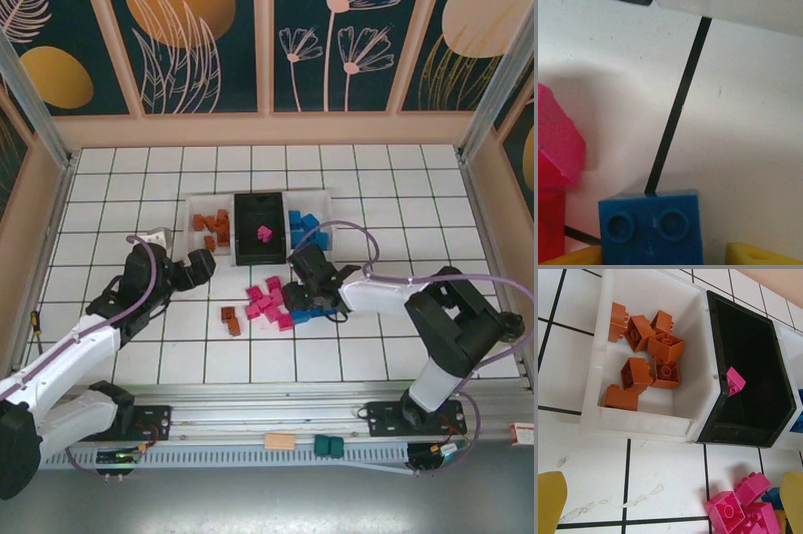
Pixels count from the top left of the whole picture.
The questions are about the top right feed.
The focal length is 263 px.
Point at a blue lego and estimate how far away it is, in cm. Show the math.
Position in the image: (653, 255)
Endpoints: (602, 260), (702, 254)
Apparent span = √((702 − 602)² + (260 − 254)²) = 100 px
Real span ≈ 3.1 cm
Depth = focal length × real span / apparent span = 263 × 3.1 / 100 = 8.2 cm
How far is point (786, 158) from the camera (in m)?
0.09
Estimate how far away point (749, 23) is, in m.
0.10
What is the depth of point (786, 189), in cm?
9.3
